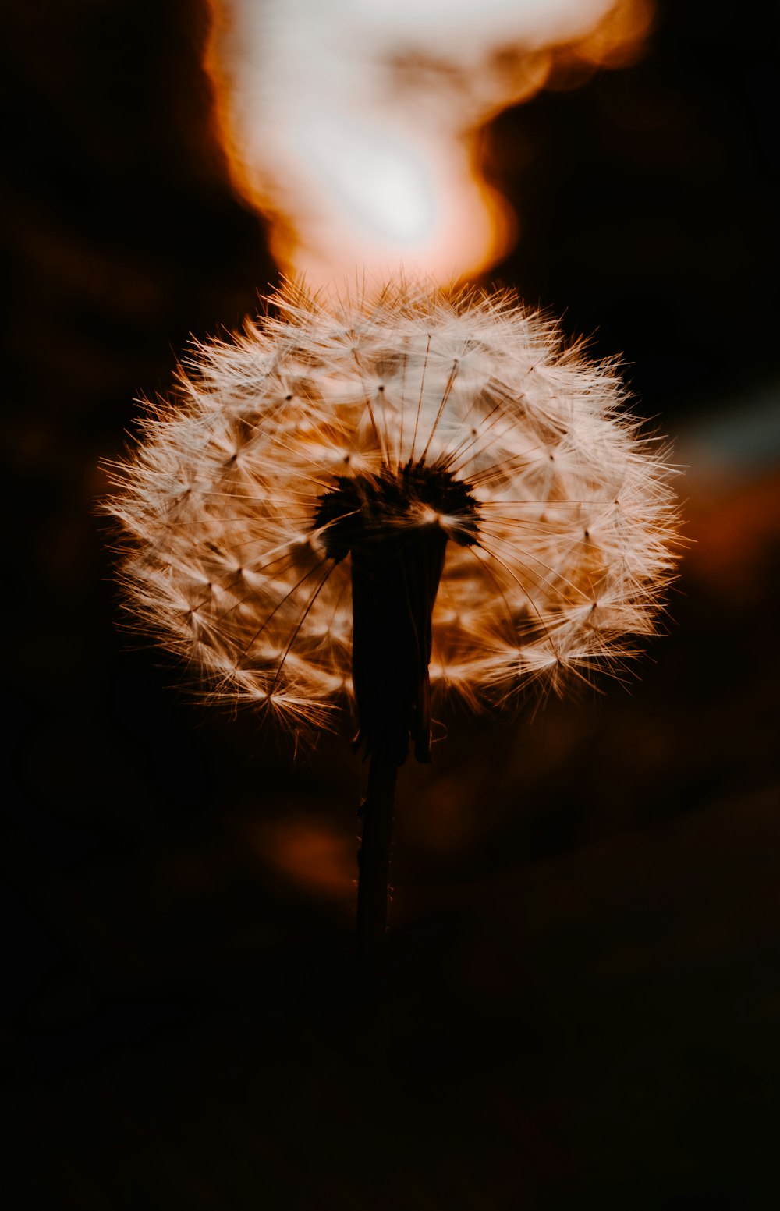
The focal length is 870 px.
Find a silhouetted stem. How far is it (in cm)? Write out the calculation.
Position in the image: (374, 862)
Endpoints: (370, 969), (381, 755)
Span in pixels = sqrt((381 - 370)^2 + (969 - 755)^2) = 214 px
True span ≈ 1.6 cm
Depth = focal length * true span / span in pixels = 870 * 1.6 / 214 = 6.5 cm
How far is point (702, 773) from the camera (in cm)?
8.5
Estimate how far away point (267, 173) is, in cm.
8.8
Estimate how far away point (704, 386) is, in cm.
9.2
